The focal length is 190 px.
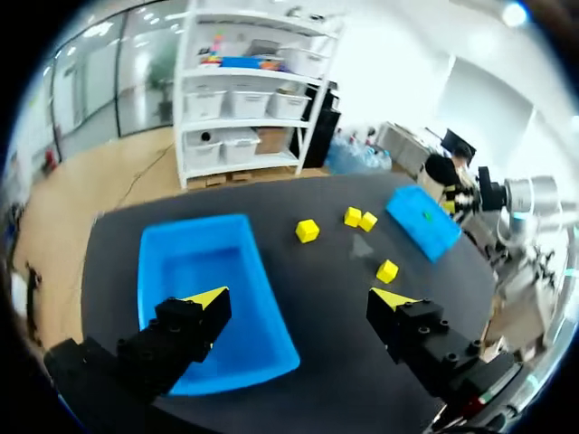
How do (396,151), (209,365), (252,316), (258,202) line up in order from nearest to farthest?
1. (209,365)
2. (252,316)
3. (258,202)
4. (396,151)

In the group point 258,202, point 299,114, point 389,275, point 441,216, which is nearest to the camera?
point 389,275

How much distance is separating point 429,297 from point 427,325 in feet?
1.30

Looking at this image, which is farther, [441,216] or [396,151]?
[396,151]

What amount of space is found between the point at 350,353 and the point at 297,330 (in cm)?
9.4

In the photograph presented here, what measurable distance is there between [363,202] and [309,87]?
153.6cm

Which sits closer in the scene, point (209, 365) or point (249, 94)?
point (209, 365)

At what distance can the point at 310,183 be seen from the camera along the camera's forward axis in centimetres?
52.3

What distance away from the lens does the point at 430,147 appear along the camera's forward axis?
1775 mm

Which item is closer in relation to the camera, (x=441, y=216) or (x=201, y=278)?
(x=201, y=278)

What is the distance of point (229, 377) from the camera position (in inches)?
6.88

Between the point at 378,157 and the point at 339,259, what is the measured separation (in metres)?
1.72

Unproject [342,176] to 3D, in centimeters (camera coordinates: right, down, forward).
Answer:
(14.3, -14.5, 60.0)

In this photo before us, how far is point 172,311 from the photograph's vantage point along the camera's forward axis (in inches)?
2.39

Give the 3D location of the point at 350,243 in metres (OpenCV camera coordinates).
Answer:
(0.112, 0.049, 0.399)

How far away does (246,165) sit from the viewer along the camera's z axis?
5.004ft

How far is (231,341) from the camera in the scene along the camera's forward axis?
0.696ft

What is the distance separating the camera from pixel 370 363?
22.3 centimetres

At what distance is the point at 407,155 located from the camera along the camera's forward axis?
2.52 metres

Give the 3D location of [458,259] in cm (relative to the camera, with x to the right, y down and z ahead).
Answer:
(54.0, 12.8, 46.7)

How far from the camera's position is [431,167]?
121.7 cm

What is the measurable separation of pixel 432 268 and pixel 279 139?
1600 millimetres

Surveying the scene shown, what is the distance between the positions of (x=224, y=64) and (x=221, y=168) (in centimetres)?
83.5
